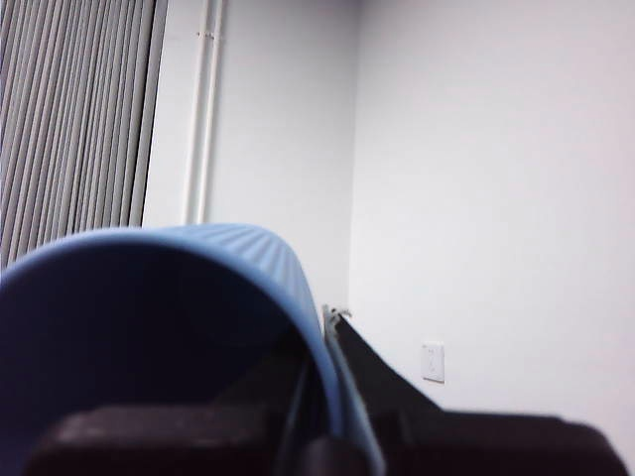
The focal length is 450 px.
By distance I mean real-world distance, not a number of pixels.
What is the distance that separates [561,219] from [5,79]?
7.227 feet

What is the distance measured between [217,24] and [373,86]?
22.96 inches

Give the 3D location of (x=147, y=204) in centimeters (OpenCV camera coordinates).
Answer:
(-74.6, -13.4, 188.1)

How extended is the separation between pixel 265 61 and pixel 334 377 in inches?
65.06

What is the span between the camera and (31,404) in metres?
0.118

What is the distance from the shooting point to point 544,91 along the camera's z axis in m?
0.975

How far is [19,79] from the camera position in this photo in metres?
1.921

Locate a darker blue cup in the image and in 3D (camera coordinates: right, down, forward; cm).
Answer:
[199,249], at (-2.7, 0.3, 9.6)

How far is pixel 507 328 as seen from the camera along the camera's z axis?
986mm

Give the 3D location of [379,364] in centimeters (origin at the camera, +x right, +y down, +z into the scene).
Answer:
(1.2, 2.8, 9.8)

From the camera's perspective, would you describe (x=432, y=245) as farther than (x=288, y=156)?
No

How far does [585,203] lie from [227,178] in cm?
105.8

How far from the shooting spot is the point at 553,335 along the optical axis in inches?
34.52

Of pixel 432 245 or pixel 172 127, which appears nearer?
pixel 432 245

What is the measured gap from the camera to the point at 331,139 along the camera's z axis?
1.653 meters

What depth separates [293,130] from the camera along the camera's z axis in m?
1.606

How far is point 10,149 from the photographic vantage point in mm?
1887
